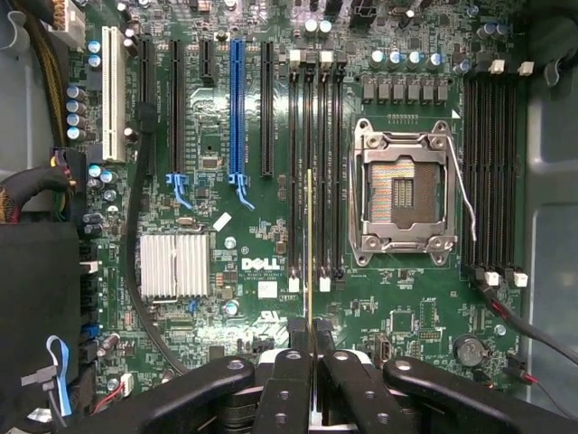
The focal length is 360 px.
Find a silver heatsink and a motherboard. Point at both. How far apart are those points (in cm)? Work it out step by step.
Silver heatsink: pixel (173, 259), depth ~ 24.1 cm
Motherboard: pixel (336, 171), depth ~ 24.8 cm
Difference across the image ~ 12.7 cm
Depth difference = 24.8 - 24.1 = 0.7 cm
Total distance = sqrt(difference across the image**2 + depth difference**2) = sqrt(12.7**2 + 0.7**2) = 12.7 cm
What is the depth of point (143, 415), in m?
0.077
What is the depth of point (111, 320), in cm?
24.7
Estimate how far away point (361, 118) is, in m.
0.249
